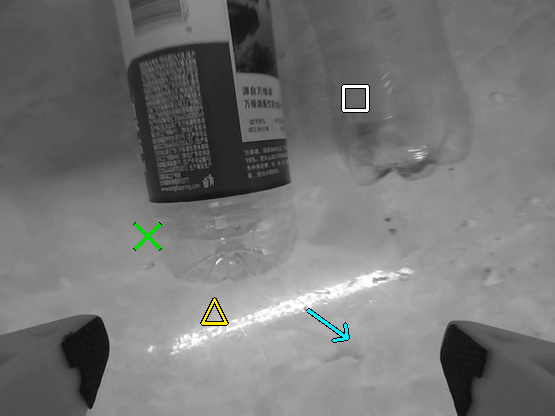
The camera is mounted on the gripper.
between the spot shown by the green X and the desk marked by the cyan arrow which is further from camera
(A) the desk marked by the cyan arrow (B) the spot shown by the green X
A

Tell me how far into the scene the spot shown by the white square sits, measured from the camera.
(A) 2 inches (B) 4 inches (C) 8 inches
C

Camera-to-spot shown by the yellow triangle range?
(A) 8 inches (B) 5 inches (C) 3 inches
A

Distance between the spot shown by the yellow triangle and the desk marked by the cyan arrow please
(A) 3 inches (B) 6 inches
A

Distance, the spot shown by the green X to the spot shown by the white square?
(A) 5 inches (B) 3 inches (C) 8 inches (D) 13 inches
A

